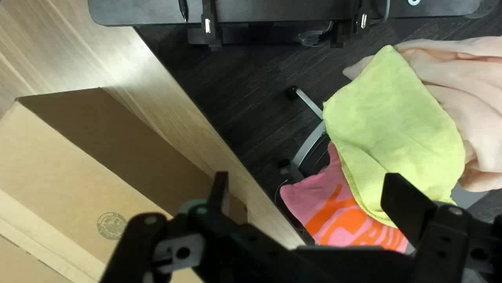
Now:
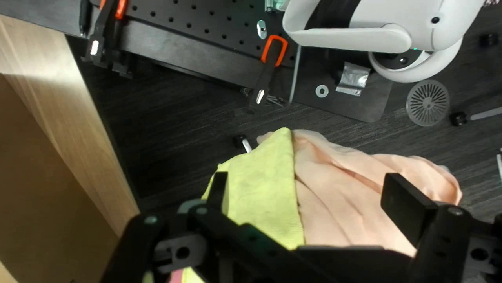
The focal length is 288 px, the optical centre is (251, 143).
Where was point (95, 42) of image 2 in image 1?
[207, 20]
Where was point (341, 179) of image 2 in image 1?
[476, 67]
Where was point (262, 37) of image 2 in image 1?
out of view
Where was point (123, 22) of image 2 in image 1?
out of view
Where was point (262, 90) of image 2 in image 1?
[364, 14]
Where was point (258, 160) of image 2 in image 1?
[369, 84]
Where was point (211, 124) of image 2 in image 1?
[260, 86]
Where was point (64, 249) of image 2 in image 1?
hidden
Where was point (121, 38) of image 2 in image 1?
[217, 12]
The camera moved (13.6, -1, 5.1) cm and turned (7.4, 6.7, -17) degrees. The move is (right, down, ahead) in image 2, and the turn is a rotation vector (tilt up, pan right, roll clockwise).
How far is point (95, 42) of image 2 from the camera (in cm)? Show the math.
Same point in image 1: (207, 20)
Lens distortion: small
Corrected for the turn = (207, 20) rotated by (-7.4, -6.7, 17) degrees = (207, 48)
Disparity in x = 207 - 95 = 112 px
Pixels from centre = 207 - 251 = -44 px
Depth = (focal length * move right - pixels from centre * move ahead) / disparity = (288 * 13.6 - (-44) * 5.1) / 112 = (3916.8 - (-224.4)) / 112 = 4141.2 / 112 = 37.0 cm
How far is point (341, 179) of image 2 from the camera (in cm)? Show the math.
Same point in image 1: (476, 67)
Lens distortion: small
Corrected for the turn = (476, 67) rotated by (-7.4, -6.7, 17) degrees = (430, 167)
Disparity in x = 430 - 341 = 89 px
Pixels from centre = 430 - 251 = 179 px
Depth = (focal length * move right - pixels from centre * move ahead) / disparity = (288 * 13.6 - 179 * 5.1) / 89 = (3916.8 - 912.9) / 89 = 3003.9 / 89 = 33.8 cm
